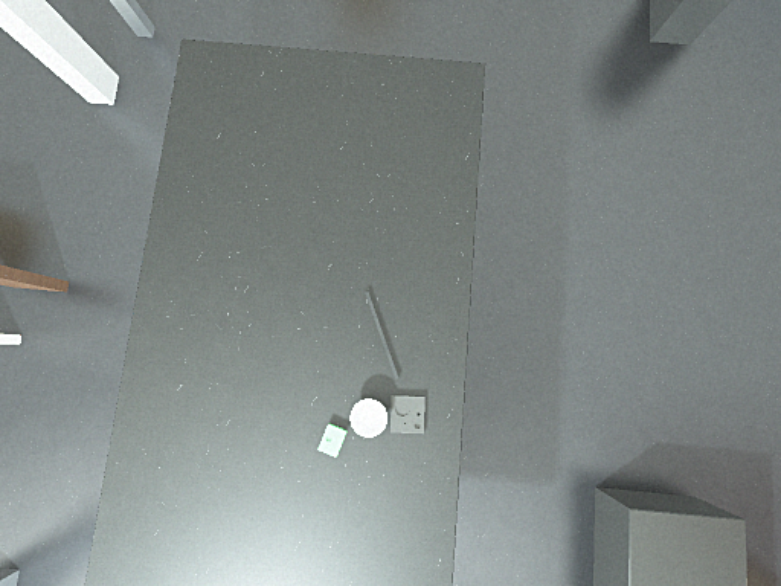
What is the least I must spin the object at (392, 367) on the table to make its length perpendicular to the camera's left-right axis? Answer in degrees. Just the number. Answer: 19
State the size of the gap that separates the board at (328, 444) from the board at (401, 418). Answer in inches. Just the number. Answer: 4.2
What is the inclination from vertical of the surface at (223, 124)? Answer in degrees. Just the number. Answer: 90
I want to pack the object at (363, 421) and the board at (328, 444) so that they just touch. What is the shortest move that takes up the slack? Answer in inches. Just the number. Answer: 1.1
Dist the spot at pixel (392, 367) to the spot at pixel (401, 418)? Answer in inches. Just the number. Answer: 5.0
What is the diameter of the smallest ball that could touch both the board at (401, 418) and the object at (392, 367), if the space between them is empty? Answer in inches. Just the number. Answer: 1.6
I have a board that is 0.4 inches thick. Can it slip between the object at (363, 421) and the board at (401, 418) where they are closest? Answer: Yep.
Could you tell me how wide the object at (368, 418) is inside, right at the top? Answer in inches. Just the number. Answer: 3.4
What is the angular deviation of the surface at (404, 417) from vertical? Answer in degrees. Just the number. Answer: 86
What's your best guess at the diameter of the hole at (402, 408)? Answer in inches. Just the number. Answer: 1.4
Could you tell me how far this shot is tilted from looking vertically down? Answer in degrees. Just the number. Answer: 9
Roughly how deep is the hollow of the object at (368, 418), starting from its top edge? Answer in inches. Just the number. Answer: 1.2
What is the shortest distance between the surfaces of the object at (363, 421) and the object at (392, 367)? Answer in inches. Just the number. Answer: 2.8
